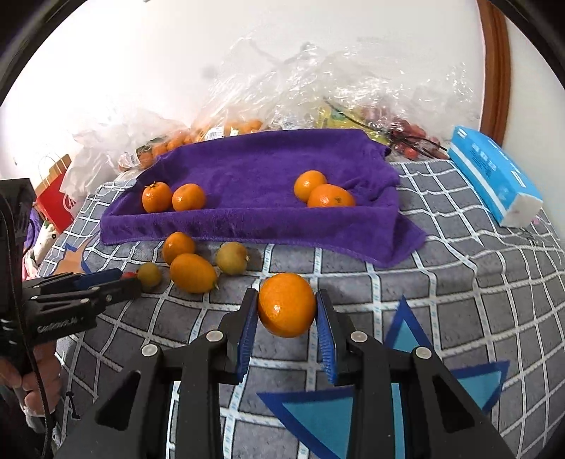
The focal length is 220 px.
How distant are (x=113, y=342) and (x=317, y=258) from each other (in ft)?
0.643

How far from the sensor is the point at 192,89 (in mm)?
387

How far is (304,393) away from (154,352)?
0.285ft

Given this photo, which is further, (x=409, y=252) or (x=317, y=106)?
(x=317, y=106)

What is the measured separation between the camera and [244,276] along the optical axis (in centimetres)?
16.9

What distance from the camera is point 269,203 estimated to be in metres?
0.232

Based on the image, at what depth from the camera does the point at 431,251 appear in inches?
6.31

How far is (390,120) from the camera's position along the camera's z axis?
0.284m

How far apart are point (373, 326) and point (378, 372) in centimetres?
7.5

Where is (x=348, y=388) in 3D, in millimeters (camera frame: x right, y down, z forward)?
(36, 87, 102)

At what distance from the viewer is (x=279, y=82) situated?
0.338m

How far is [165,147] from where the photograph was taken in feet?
1.351

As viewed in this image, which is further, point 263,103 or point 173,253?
point 263,103

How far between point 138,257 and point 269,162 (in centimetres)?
21.8

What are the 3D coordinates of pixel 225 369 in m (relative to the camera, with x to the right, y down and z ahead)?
(-0.021, 0.045, 0.064)

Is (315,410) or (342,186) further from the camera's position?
(342,186)

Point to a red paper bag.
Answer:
(57,201)

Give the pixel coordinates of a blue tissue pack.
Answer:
[494,180]

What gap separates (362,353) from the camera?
0.068m
